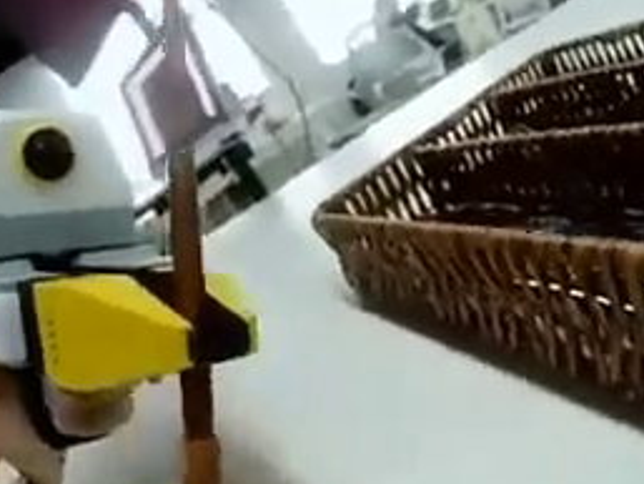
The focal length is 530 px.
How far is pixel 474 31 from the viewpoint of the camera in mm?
3769

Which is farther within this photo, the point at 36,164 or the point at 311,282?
the point at 311,282

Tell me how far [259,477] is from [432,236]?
0.11 meters

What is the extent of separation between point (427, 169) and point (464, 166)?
0.134 ft

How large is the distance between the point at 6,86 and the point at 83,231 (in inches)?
172.05

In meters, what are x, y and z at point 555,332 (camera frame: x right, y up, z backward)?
(0.073, -0.026, -0.150)

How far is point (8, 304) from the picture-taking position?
0.13m

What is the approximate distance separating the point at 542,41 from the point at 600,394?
0.75 metres

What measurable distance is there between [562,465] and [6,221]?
7.76 inches

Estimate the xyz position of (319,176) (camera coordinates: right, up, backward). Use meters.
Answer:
(-0.002, 0.089, -0.725)

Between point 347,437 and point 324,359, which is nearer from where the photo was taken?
point 347,437

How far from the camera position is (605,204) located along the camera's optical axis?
0.686ft

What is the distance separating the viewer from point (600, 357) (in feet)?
0.44

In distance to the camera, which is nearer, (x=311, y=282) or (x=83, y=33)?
(x=311, y=282)

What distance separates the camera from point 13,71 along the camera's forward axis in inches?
142.05

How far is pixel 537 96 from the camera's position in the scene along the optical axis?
12.31 inches

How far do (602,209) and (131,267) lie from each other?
19.6 centimetres

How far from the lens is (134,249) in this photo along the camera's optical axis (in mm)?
199

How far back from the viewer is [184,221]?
4.56 inches

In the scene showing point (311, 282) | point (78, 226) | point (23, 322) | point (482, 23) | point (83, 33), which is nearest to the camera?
point (23, 322)

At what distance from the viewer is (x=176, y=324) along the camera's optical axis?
4.29 inches

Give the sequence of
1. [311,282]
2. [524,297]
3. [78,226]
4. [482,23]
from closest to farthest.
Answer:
[524,297] < [78,226] < [311,282] < [482,23]

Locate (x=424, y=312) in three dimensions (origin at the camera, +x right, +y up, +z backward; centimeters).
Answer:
(4.6, -3.0, -23.3)
